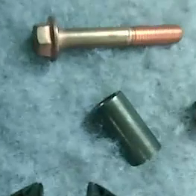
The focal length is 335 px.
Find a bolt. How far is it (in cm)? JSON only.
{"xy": [108, 36], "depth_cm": 15.8}
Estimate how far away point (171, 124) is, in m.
0.172
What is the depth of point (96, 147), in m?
0.166
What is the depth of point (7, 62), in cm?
16.0
